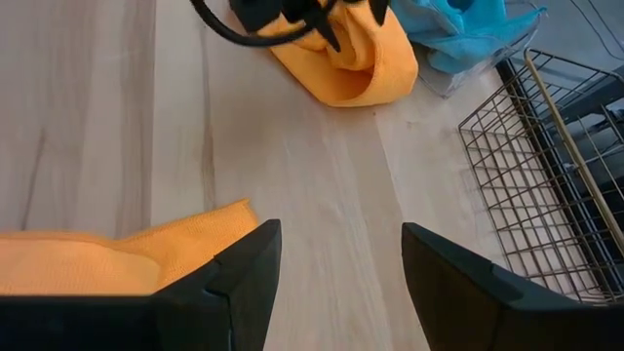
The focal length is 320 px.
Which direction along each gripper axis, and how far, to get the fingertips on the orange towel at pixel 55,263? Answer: 14.0 cm left, 4.0 cm down, 3.5 cm forward
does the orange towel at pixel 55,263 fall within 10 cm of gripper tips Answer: no
